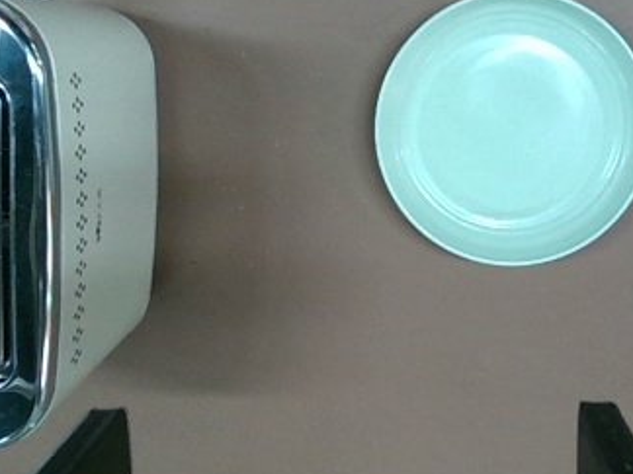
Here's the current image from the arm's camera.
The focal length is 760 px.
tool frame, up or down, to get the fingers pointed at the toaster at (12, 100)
Up.
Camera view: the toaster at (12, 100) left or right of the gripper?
Left.
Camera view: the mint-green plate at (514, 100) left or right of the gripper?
Right.
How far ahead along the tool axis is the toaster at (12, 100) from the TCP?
Approx. 219 mm.
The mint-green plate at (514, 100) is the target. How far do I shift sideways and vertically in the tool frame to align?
Right: 88 mm, up: 55 mm.
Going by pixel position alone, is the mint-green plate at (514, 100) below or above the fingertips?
Above.
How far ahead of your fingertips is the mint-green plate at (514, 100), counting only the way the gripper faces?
Approx. 395 mm.
